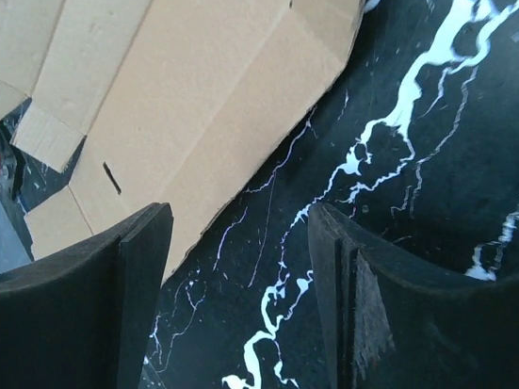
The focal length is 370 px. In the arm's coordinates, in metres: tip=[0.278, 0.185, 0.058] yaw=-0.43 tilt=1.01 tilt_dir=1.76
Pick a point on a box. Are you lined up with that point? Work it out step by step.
Box: pixel (180, 52)
Going straight down, the gripper lands at: (303, 192)
Offset right in the picture ~ -0.088 m
Offset up in the picture ~ 0.077 m
Picture right, in the arm's axes = (cos(yaw), sin(yaw)) = (cos(-0.43), sin(-0.43)) = (0.909, -0.417)
Picture up, in the arm's axes = (-sin(yaw), cos(yaw)) = (0.417, 0.909)
Move = offset right * picture right + offset up * picture up = -0.088 * (0.909, -0.417) + 0.077 * (0.417, 0.909) = (-0.048, 0.107) m
New position = tip + move = (0.278, 0.185) + (-0.048, 0.107) = (0.230, 0.292) m
Distance to move = sqrt((-0.048)**2 + 0.107**2) = 0.117 m
Lined up (within 0.02 m)? 0.117 >= 0.02, so no
